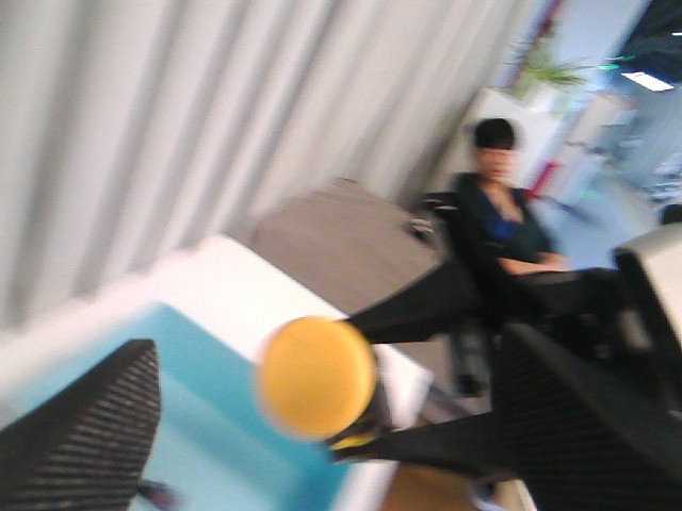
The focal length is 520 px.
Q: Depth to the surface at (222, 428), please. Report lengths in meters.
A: 0.686 m.
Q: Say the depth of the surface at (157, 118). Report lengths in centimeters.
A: 66.9 cm.
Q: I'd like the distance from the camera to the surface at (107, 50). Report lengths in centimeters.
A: 53.5 cm.
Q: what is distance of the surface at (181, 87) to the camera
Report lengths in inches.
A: 26.6 in.
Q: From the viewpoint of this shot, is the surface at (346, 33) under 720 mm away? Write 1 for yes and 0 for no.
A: 0
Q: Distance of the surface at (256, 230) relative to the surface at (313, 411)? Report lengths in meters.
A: 1.057 m.
